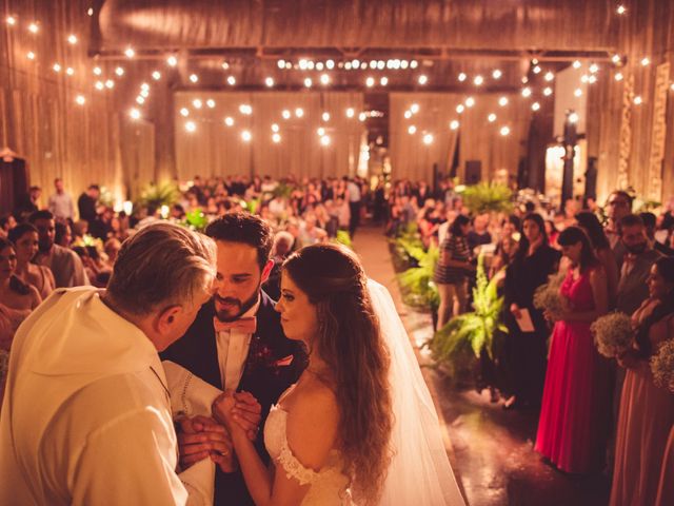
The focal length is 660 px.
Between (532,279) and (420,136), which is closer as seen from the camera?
(532,279)

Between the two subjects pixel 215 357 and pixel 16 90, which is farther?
pixel 16 90

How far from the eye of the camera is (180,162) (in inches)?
916

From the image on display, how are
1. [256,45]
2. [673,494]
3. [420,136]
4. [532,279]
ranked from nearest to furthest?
[673,494]
[532,279]
[256,45]
[420,136]

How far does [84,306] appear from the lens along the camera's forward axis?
4.78ft

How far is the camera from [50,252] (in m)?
5.51

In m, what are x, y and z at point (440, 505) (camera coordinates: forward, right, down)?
(2.67, 0.42, 1.03)

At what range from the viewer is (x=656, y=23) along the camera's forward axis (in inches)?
507

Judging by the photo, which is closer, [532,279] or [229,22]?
[532,279]

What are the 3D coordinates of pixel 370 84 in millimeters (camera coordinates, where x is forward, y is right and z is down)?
(19922, 1006, -5095)

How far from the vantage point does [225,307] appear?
2.21m

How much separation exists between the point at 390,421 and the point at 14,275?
323cm

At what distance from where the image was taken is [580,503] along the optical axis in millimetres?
4238

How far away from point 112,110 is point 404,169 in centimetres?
1027

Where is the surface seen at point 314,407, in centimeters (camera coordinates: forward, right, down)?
(184, -6, 43)

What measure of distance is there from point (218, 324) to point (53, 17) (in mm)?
13700

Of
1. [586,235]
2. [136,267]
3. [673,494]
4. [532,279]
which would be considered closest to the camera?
[136,267]

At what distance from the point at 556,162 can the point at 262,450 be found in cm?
1873

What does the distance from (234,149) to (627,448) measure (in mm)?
20979

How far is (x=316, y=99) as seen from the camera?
75.0 feet

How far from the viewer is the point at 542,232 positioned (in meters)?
5.70

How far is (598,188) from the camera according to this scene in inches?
616

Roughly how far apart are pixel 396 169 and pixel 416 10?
9.12 metres
